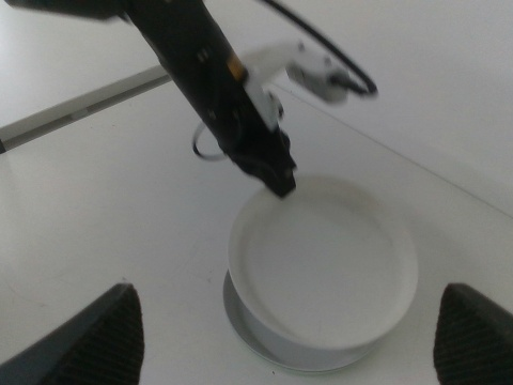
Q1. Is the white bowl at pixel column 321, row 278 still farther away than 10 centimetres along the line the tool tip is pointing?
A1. Yes

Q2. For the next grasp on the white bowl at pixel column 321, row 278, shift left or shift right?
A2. Right

